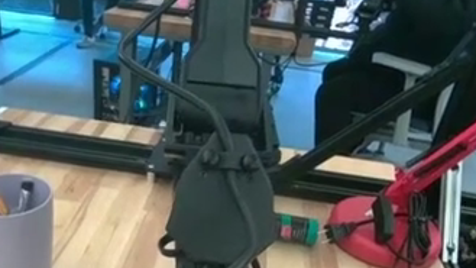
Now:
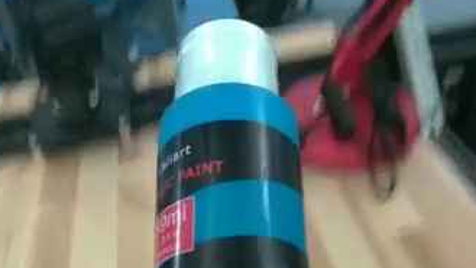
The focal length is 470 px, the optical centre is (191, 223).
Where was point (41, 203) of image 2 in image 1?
[145, 209]
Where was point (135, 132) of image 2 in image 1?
hidden
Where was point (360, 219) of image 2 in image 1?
out of view
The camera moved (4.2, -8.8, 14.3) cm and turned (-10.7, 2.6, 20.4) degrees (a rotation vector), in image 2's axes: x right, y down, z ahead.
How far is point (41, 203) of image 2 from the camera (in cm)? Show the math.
Match in image 1: (145, 209)
Lens distortion: small
Without the rotation = (145, 209) rotated by (10.7, -2.6, -20.4) degrees = (105, 143)
Disparity in x = 105 - 41 = 64 px
Pixels from centre = 105 - 191 = -86 px
Depth = (focal length · move right - pixels from centre · move ahead) / disparity = (470 · 4.2 - (-86) · 14.3) / 64 = (1974 - (-1229.8)) / 64 = 3203.8 / 64 = 50.1 cm
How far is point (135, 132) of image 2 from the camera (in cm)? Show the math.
Match in image 1: hidden, so can't triangulate
Depth ≈ 56.2 cm
